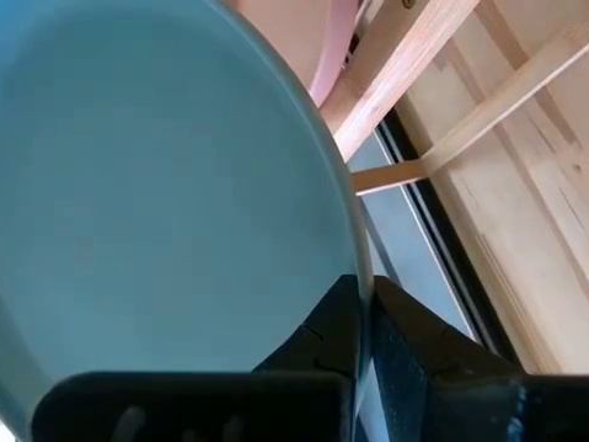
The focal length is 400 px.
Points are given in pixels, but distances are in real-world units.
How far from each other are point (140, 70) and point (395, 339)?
108mm

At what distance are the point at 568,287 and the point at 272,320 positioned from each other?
27.2cm

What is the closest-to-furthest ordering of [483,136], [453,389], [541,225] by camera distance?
[453,389] → [541,225] → [483,136]

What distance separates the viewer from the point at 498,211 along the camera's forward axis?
1.076ft

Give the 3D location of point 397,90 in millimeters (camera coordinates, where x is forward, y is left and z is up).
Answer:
(199, -53, 67)

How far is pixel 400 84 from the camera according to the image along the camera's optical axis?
195mm

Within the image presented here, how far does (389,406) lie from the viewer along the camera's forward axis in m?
0.081

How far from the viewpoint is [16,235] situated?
0.170 m

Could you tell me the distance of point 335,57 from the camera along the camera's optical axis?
0.195 metres

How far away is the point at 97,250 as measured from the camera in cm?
15.5

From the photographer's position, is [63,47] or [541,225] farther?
[541,225]

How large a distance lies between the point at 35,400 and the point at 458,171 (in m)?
0.340

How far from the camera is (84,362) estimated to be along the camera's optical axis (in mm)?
169

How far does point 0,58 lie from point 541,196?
32.7cm

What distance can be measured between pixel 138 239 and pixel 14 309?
0.078 meters

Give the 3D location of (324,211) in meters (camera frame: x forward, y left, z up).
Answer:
(0.108, -0.008, 0.003)

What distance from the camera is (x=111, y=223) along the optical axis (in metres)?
0.149

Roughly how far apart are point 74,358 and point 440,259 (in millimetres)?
313

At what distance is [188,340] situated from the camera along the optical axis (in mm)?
145

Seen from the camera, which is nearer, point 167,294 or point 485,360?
point 485,360

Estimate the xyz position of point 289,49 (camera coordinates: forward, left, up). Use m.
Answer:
(0.232, 0.002, 0.099)

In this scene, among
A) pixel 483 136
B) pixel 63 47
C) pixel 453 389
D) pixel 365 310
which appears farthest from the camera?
pixel 483 136

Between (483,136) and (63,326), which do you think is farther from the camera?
(483,136)
